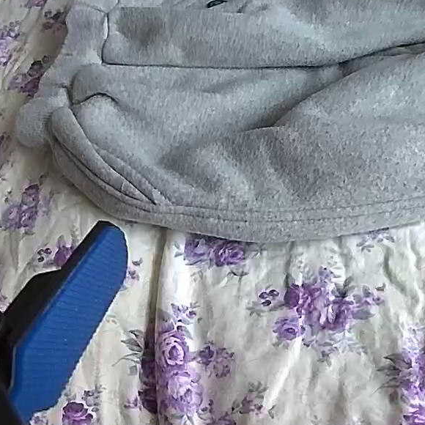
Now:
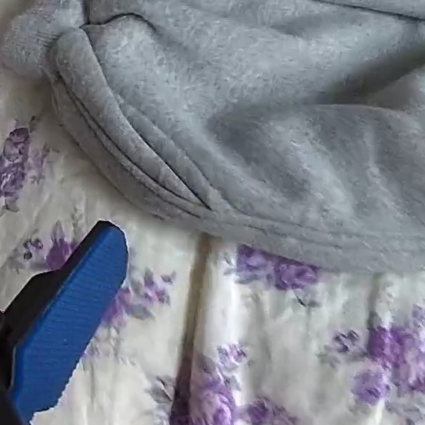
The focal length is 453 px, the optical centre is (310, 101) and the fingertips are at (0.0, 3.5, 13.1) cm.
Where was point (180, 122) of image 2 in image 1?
[136, 156]
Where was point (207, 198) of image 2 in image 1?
[152, 197]
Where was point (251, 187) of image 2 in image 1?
[181, 187]
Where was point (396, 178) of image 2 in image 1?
[286, 173]
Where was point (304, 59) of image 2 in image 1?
[222, 109]
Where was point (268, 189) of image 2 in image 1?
[193, 188]
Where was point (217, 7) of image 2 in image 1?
[163, 85]
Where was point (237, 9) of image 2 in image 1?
[177, 84]
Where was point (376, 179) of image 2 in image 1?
[272, 176]
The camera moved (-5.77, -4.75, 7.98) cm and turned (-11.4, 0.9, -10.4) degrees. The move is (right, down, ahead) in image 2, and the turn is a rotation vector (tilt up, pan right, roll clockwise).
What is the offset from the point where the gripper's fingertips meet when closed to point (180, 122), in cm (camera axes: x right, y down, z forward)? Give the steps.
Same point in image 1: (136, 156)
Lens distortion: large, but it mostly cancels out here
Corrected for the turn = (136, 156) rotated by (11.4, -0.9, 10.4) degrees = (128, 33)
Disparity in y = 33 - 122 = -89 px
Pixels from centre = 33 - 101 = -68 px
Depth = (focal length × move down - pixels from centre × move ahead) / disparity = (453 × (-4.75) - (-68) × 7.98) / (-89) = (-2151.75 - (-542.64)) / (-89) = -1609.11 / (-89) = 18.1 cm
Right of the camera = (x - centre x) × depth / focal length = (180 - 310) × 18.1 / 453 = -5.2 cm
Down from the camera = (y - centre y) × depth / focal length = (122 - 101) × 18.1 / 453 = 0.8 cm
Offset = (right, down, depth) - fingertips = (-5.2, 0.8, 18.1) - (0.0, 3.5, 13.1) = (-5.2, -2.7, 5.0) cm
Between the fingers? no
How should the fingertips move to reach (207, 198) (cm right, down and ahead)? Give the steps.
Same point in image 1: (152, 197)
Lens distortion: large, but it mostly cancels out here
Corrected for the turn = (152, 197) rotated by (11.4, -0.9, 10.4) degrees = (140, 76)
Disparity in y = 76 - 198 = -122 px
Pixels from centre = 76 - 101 = -25 px
Depth = (focal length × move down - pixels from centre × move ahead) / disparity = (453 × (-4.75) - (-25) × 7.98) / (-122) = (-2151.75 - (-199.5)) / (-122) = -1952.25 / (-122) = 16.0 cm
Right of the camera ≈ -3.8 cm
Down from the camera ≈ 3.6 cm
Offset = (right, down, depth) - fingertips = (-3.8, 3.6, 16.0) - (0.0, 3.5, 13.1) = (-3.8, 0.1, 2.9) cm
Between the fingers? no
